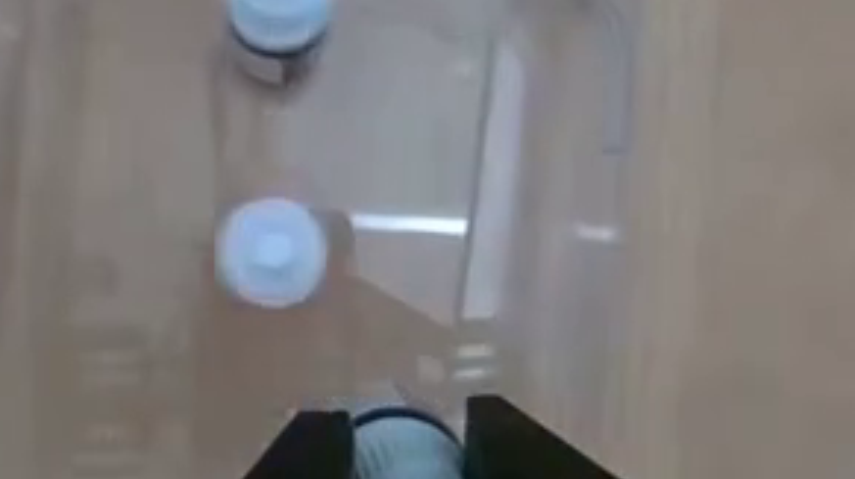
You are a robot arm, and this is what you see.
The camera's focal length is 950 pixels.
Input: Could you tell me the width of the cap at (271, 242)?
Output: I'd put it at 0.7 inches.
